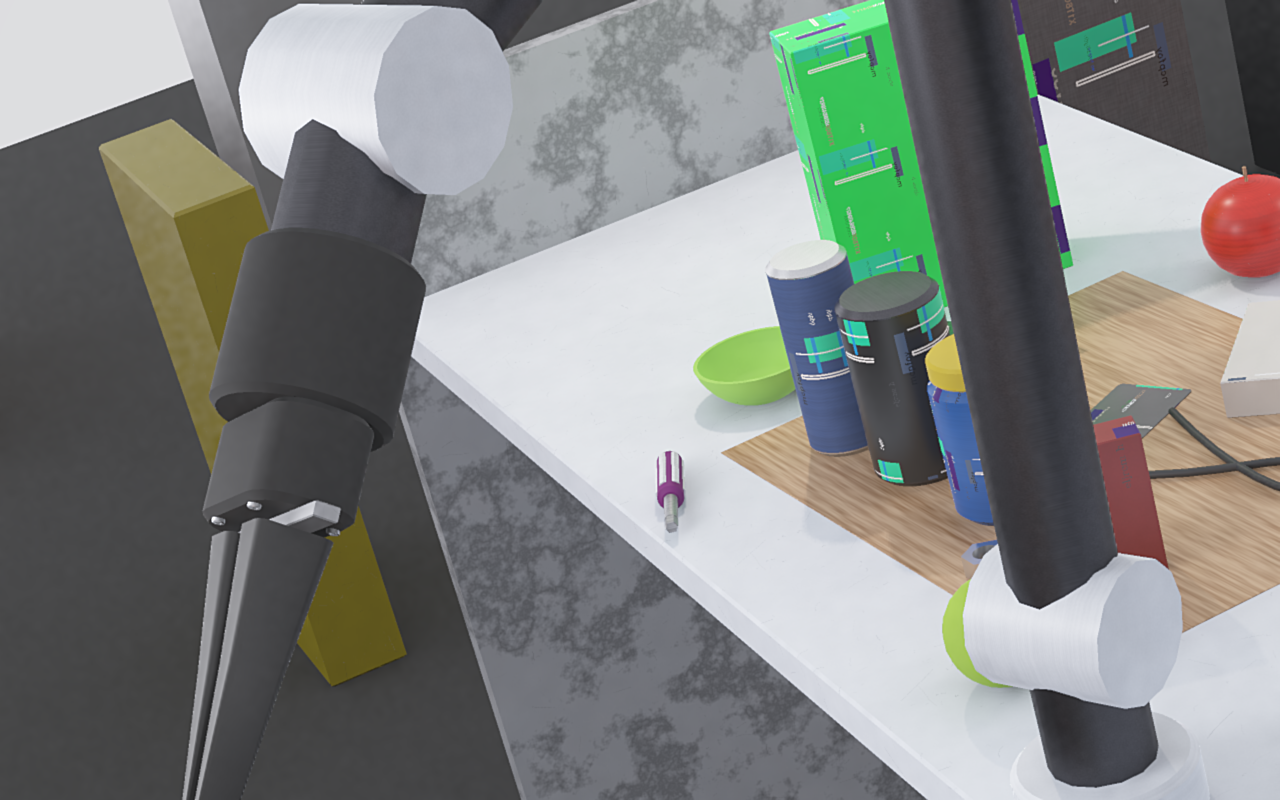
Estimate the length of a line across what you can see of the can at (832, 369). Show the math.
Physical size ≈ 14.0 cm
Endpoints: (801, 243), (853, 453)
Size in the image = √((853 - 801)² + (453 - 243)²) = 216 px
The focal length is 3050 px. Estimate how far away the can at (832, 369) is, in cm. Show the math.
Depth = focal length · physical size / size in the image = 3050 · 14.0 / 216 = 197.7 cm
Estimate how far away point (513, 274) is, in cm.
242.9
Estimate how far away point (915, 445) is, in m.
1.890
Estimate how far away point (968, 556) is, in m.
1.777
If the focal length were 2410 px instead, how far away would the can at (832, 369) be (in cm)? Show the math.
Depth = focal length · physical size / size in the image = 2410 · 14.0 / 216 = 156.2 cm
